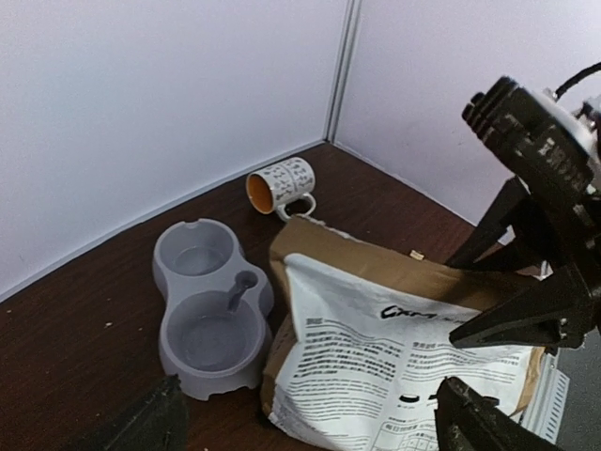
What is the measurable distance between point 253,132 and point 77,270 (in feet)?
1.619

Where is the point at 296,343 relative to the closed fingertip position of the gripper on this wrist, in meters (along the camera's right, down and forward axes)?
(-0.010, 0.023, 0.120)

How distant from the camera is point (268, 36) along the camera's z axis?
1.943 ft

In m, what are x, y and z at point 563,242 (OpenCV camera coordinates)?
(0.118, 0.004, 0.114)

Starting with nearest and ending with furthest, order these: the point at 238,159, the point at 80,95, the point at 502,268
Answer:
the point at 502,268 → the point at 80,95 → the point at 238,159

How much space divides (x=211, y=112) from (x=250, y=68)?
0.425 ft

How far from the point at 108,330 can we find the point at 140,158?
318 mm

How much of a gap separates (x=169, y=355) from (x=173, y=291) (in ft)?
0.321

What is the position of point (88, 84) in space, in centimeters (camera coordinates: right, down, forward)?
(-34.9, -23.9, 37.8)

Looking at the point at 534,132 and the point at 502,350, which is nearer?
the point at 534,132

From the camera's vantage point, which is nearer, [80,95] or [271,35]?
[80,95]

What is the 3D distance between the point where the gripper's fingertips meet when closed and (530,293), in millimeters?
109

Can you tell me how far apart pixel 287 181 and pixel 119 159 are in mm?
325

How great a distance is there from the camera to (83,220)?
0.487m

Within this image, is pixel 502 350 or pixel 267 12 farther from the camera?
pixel 267 12

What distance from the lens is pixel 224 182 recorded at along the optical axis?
0.703 meters

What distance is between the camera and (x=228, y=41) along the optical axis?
0.532 metres

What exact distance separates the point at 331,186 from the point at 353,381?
56.3 cm

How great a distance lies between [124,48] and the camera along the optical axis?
0.391 m

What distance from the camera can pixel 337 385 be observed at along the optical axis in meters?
0.238

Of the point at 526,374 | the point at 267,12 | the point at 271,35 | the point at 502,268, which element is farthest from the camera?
the point at 271,35

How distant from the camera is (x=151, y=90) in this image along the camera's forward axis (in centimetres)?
47.4

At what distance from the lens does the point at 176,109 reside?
0.534 meters

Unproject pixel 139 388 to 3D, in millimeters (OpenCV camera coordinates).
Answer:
(-224, 202, 343)

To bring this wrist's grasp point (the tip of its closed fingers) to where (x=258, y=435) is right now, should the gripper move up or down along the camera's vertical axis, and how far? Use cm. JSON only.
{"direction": "down", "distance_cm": 19.2}

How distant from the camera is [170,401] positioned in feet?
0.269

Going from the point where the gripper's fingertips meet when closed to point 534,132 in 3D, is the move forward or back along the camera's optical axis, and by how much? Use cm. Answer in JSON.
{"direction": "back", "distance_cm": 1.8}
